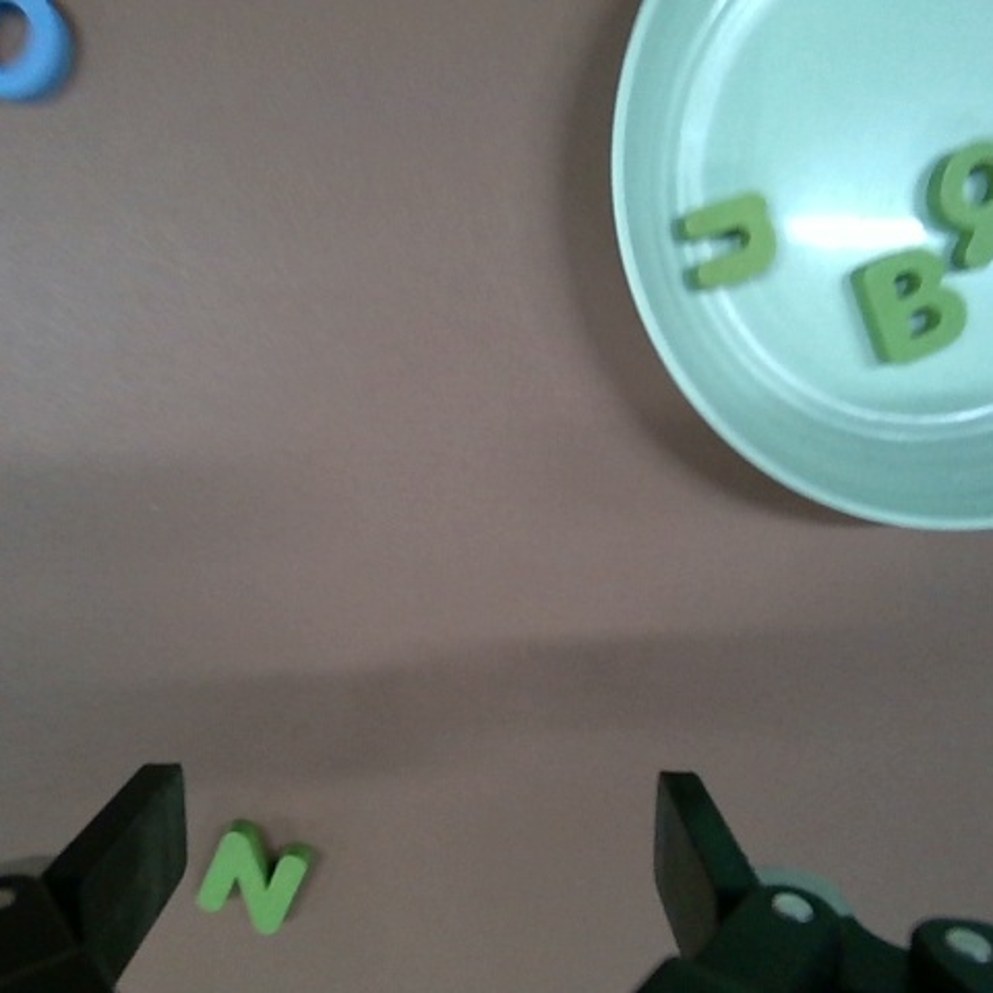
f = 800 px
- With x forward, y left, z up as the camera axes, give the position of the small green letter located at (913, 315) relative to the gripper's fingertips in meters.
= (0.069, -0.139, 0.118)
